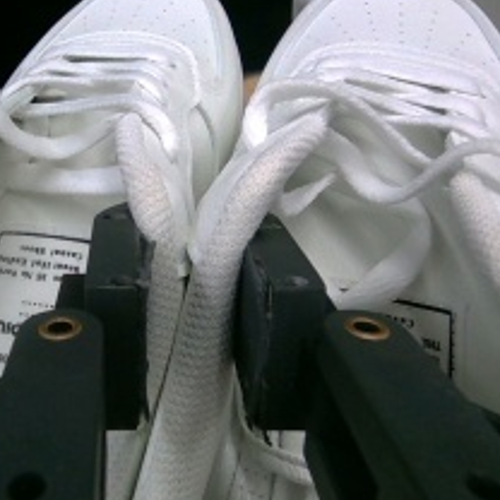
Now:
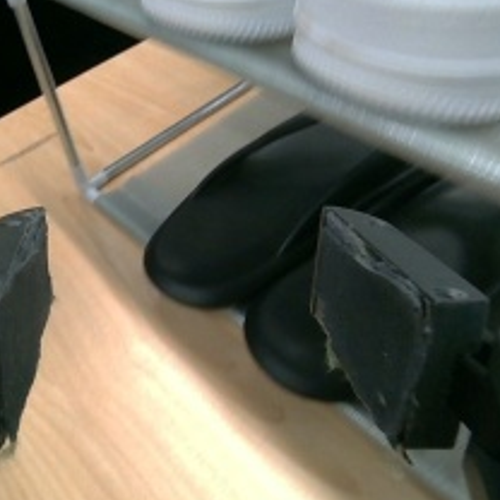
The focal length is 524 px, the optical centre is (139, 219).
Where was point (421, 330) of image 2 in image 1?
on the gripper
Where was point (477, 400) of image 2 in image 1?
on the gripper
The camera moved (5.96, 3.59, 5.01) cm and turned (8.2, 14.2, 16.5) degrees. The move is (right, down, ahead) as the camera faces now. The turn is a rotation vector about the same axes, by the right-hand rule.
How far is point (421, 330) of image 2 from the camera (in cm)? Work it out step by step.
Match in image 1: it moves with the camera, so can't triangulate
Estimated depth ≈ 7.1 cm
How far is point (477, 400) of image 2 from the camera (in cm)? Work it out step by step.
Match in image 1: it moves with the camera, so can't triangulate
Estimated depth ≈ 6.8 cm
